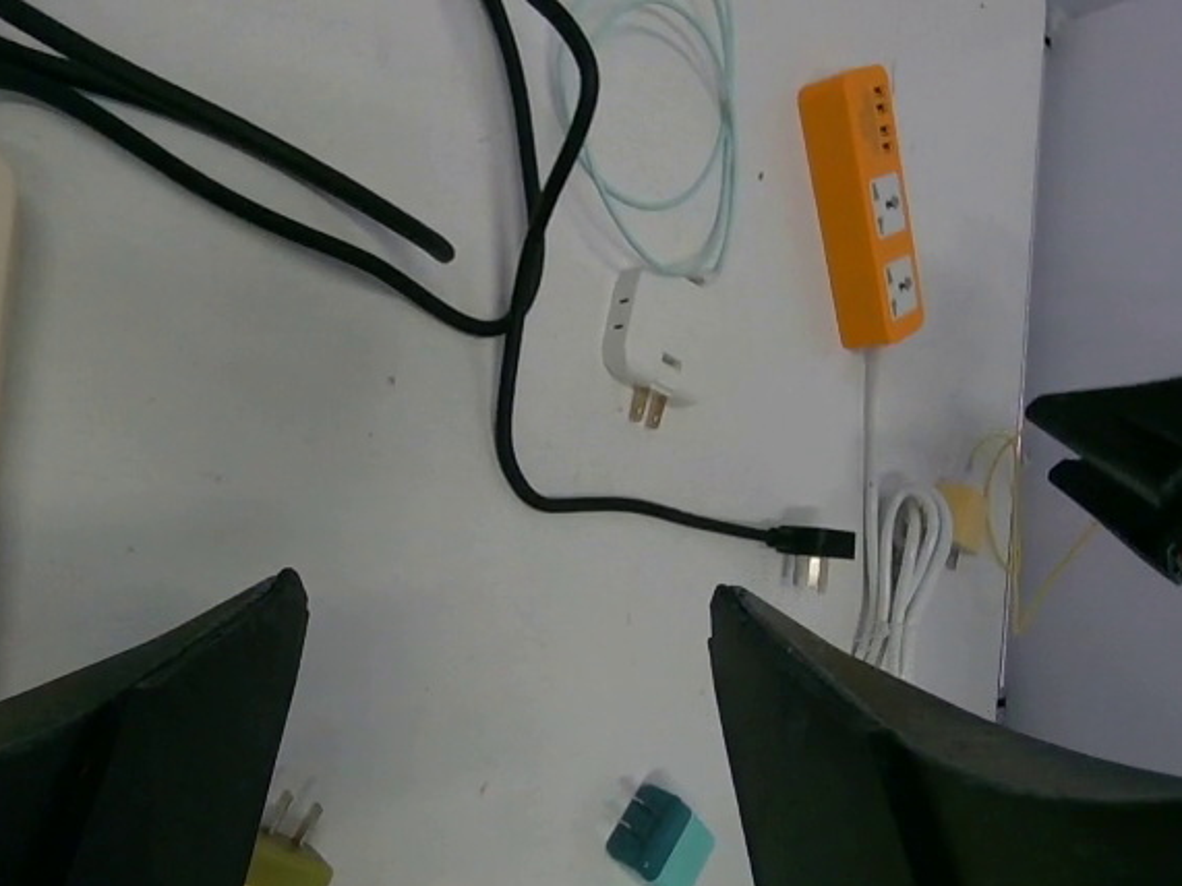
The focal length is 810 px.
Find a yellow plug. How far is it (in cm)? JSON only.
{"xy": [288, 878], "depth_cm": 27.3}
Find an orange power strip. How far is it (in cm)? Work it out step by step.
Position in the image: (851, 133)
Edge pixels: (841, 75), (888, 344)
Apparent size = √((888 − 841)² + (344 − 75)²) = 273 px
True size ≈ 15.4 cm
Depth = focal length × true size ÷ apparent size = 810 × 15.4 ÷ 273 = 45.7 cm
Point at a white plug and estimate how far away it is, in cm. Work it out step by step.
Position in the image: (648, 361)
Edge pixels: (616, 280), (673, 404)
Apparent size = √((673 − 616)² + (404 − 280)²) = 136 px
True size ≈ 6.8 cm
Depth = focal length × true size ÷ apparent size = 810 × 6.8 ÷ 136 = 40.5 cm
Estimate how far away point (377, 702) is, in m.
0.318
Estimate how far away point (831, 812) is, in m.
0.090
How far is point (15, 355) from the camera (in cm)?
23.5
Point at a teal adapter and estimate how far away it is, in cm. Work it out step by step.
Position in the image: (661, 839)
Edge pixels: (623, 815), (703, 868)
Apparent size = √((703 − 623)² + (868 − 815)²) = 96 px
True size ≈ 5.0 cm
Depth = focal length × true size ÷ apparent size = 810 × 5.0 ÷ 96 = 42.2 cm
